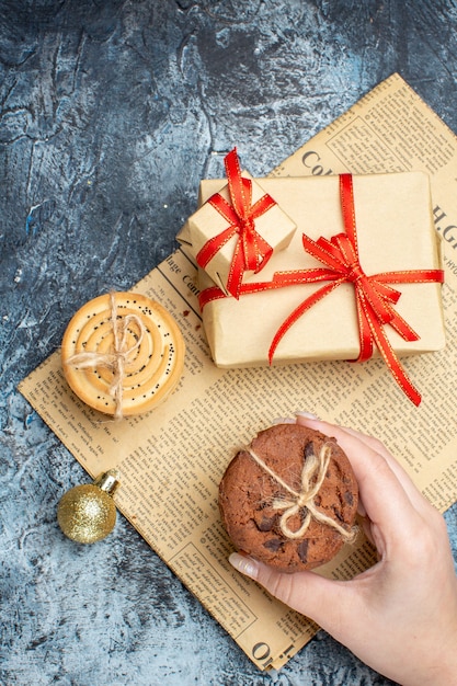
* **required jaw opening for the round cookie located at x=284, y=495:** 67 millimetres.
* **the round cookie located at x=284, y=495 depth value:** 476 millimetres.
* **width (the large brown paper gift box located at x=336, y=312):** 131 millimetres.
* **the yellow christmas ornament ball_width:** 28 millimetres.
